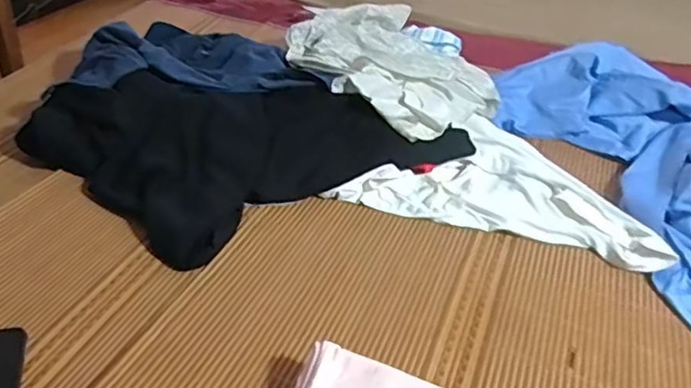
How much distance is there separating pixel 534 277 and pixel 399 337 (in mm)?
195

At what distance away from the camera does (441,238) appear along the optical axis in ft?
2.652

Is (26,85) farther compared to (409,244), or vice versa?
(26,85)

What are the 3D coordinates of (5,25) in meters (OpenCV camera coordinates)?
(-1.022, -0.509, 1.656)

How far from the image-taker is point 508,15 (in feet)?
5.701

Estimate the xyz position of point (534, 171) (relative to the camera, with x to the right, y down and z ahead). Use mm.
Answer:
(260, -34, 918)

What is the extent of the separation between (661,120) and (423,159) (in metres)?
0.438

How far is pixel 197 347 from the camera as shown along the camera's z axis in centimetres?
60.9

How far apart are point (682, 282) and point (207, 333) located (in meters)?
0.555

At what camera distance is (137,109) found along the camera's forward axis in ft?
2.714

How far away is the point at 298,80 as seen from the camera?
970 millimetres

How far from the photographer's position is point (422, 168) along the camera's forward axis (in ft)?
2.920

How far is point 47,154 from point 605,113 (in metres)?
0.892

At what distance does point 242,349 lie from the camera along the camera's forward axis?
24.24 inches

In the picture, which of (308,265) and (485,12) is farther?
(485,12)

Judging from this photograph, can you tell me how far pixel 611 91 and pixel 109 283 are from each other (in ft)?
2.831

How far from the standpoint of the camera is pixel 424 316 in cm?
69.0

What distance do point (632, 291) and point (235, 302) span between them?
0.457 meters

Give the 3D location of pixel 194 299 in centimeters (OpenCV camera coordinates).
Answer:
(-16.7, 11.6, 65.6)

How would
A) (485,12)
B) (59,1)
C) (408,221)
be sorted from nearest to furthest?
(408,221), (485,12), (59,1)

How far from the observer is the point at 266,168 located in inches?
32.42

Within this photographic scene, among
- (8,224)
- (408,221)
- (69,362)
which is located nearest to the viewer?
(69,362)

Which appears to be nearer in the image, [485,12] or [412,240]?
[412,240]
